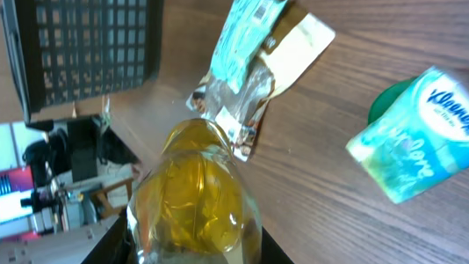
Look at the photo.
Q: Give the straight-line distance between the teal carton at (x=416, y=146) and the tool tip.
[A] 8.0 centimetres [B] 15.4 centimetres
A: [B]
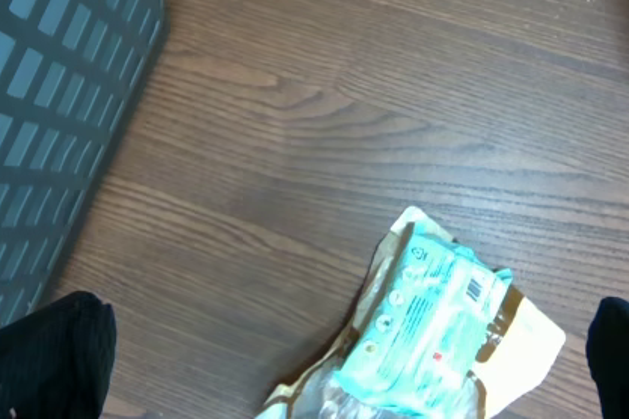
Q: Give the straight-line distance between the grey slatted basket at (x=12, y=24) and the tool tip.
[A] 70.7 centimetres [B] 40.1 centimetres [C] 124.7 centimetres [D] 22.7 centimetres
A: [D]
